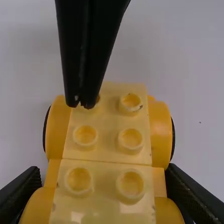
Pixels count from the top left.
1. Determine the left-right offset of the yellow block assembly near <107, 149> from the fingertips.
Right: 0.2 centimetres.
2. Vertically, in the gripper's view, how far is the yellow block assembly near <107, 149> from the jaws' center line?
Up: 2.7 centimetres.
